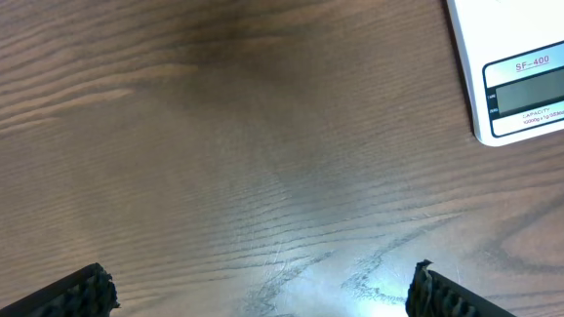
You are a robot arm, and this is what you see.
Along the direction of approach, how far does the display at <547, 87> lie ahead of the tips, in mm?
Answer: That'd be 160 millimeters.
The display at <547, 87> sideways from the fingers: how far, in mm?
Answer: 204 millimeters right.
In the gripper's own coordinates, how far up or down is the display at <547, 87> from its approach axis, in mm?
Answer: You'd move 31 millimeters up.
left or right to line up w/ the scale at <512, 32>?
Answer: Should be right.
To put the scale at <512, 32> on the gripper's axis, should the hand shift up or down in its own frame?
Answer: Go up.
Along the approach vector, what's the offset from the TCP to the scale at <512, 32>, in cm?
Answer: 17.0 centimeters more.
